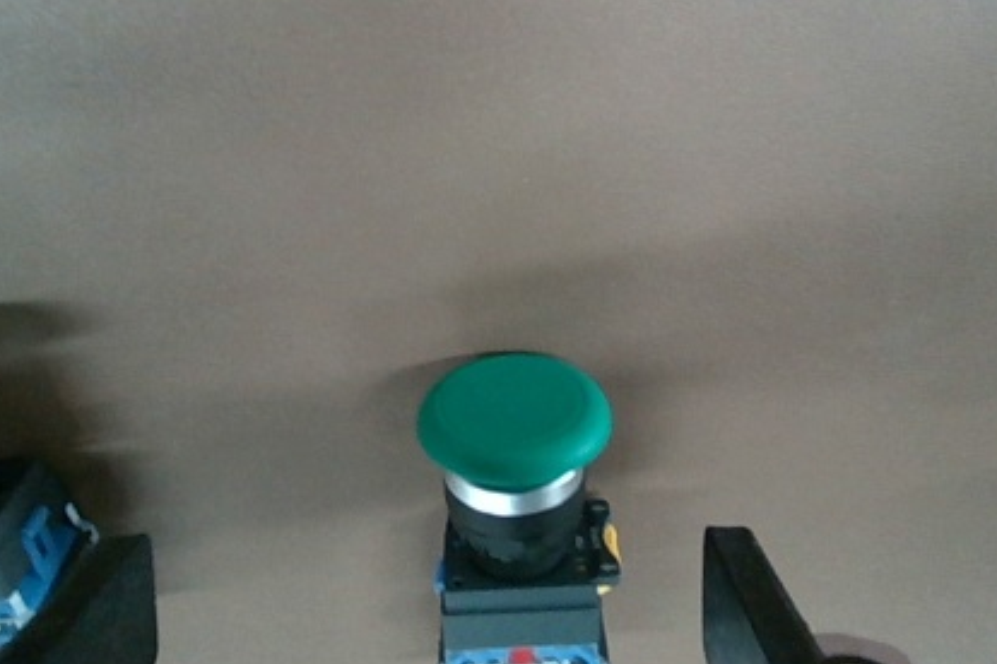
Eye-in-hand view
**Question:** Should the gripper move down or up in the image to stay away from the green button @ <514, 419>?
**Answer:** Down.

**Question:** Should the gripper move right or left so that it ends up closer to the green button @ <514, 419>?
**Answer:** Right.

